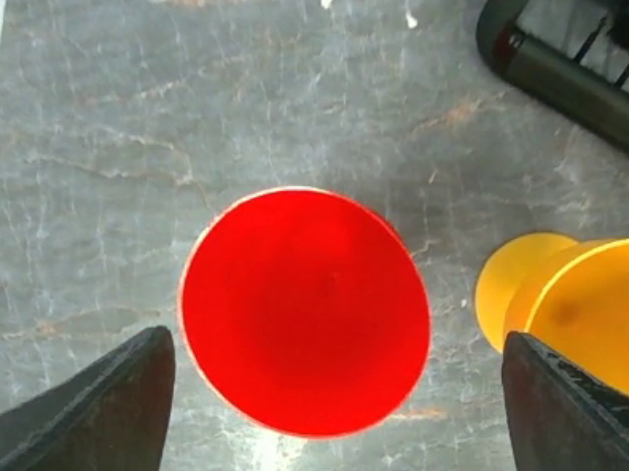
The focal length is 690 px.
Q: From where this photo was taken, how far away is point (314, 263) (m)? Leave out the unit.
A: 0.23
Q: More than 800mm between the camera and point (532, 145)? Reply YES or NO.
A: NO
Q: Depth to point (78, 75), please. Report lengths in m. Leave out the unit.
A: 0.40
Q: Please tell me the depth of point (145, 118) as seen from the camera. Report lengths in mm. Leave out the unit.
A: 400
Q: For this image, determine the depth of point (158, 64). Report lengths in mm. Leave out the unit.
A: 398
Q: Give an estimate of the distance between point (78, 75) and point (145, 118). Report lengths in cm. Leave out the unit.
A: 5
